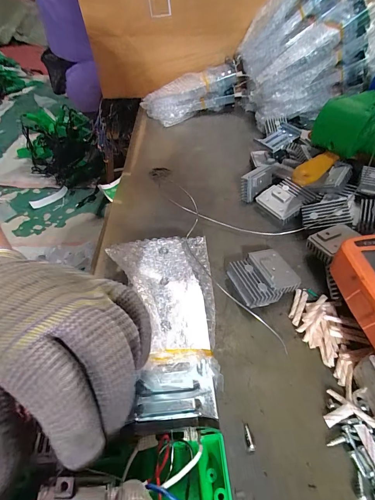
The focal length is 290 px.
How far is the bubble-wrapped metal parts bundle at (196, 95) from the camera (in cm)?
52.7
